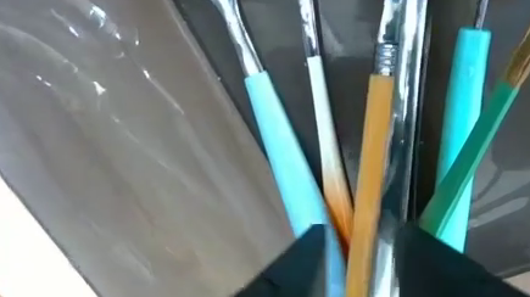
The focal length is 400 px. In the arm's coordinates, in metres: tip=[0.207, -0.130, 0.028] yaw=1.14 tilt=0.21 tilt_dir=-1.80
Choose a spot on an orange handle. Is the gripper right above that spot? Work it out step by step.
Orange handle: at (369, 166)
Spot straight below the gripper: (365, 224)
Error right in the picture ≈ 0.000 m
Error up in the picture ≈ 0.017 m
Picture right, in the arm's axes = (cos(yaw), sin(yaw)) = (cos(1.14), sin(1.14)) = (0.418, 0.909)
Picture up, in the arm's axes = (-sin(yaw), cos(yaw)) = (-0.909, 0.418)
Move = error right × picture right + error up × picture up = 0.000 × (0.418, 0.909) + 0.017 × (-0.909, 0.418) = (-0.015, 0.007) m
Target = tip + move = (0.207, -0.130) + (-0.015, 0.007) = (0.192, -0.123) m
Distance to move = √((-0.015)² + 0.007²) = 0.017 m
Lined up (within 0.02 m)? 0.017 < 0.02, so yes
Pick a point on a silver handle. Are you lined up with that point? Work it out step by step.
Silver handle: at (399, 129)
Spot straight below the gripper: (365, 224)
Error right in the picture ≈ 0.008 m
Error up in the picture ≈ 0.027 m
Picture right, in the arm's axes = (cos(yaw), sin(yaw)) = (cos(1.14), sin(1.14)) = (0.418, 0.909)
Picture up, in the arm's axes = (-sin(yaw), cos(yaw)) = (-0.909, 0.418)
Move = error right × picture right + error up × picture up = 0.008 × (0.418, 0.909) + 0.027 × (-0.909, 0.418) = (-0.021, 0.019) m
Target = tip + move = (0.207, -0.130) + (-0.021, 0.019) = (0.186, -0.111) m
Distance to move = √((-0.021)² + 0.019²) = 0.028 m
Lined up (within 0.02 m)? 0.028 ≥ 0.02, so no
